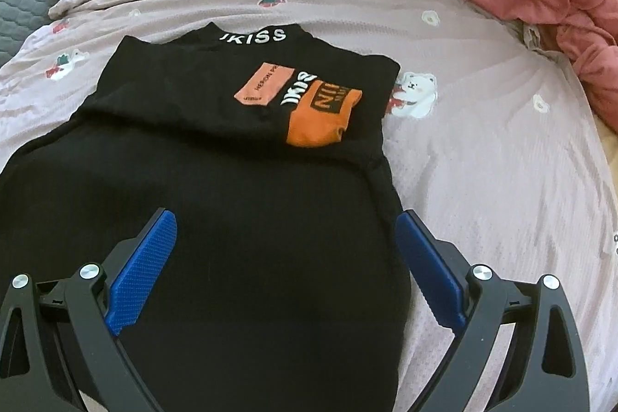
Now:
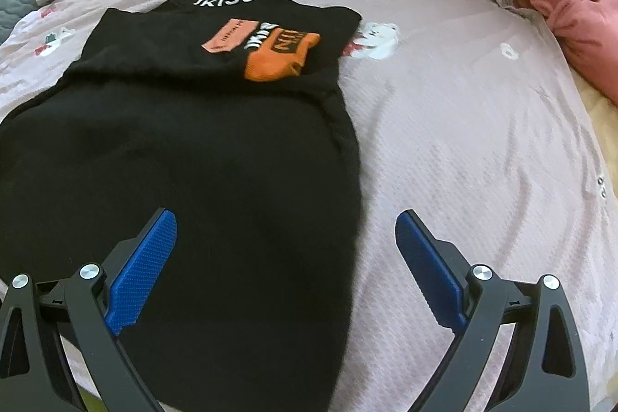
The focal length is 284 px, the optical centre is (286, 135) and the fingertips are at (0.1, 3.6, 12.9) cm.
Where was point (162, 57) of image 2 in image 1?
[188, 105]
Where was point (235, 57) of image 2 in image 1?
[272, 114]
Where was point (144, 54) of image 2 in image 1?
[167, 98]
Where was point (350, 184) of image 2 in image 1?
[396, 270]
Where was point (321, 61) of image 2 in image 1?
[365, 123]
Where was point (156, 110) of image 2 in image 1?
[183, 171]
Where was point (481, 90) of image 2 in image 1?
[515, 152]
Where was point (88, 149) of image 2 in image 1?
[111, 212]
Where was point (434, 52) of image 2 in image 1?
[471, 108]
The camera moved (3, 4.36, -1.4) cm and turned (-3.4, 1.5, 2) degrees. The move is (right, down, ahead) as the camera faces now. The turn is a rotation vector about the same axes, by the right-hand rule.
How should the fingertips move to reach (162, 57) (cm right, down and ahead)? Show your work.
Match in image 1: (188, 105)
Lens distortion: too large to triangulate
Depth ≈ 27.6 cm
Right of the camera ≈ -13.3 cm
Down from the camera ≈ -8.3 cm
From the fingertips = (right, down, depth) - fingertips = (-13.3, -8.3, 27.6) - (0.1, 3.6, 12.9) = (-13.4, -11.9, 14.7) cm
Would the fingertips close on that exact spot? no
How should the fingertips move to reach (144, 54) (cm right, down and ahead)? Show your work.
Match in image 1: (167, 98)
Lens distortion: too large to triangulate
Depth ≈ 28.3 cm
Right of the camera ≈ -16.1 cm
Down from the camera ≈ -9.2 cm
From the fingertips = (right, down, depth) - fingertips = (-16.1, -9.2, 28.3) - (0.1, 3.6, 12.9) = (-16.2, -12.8, 15.4) cm
Would the fingertips close on that exact spot? no
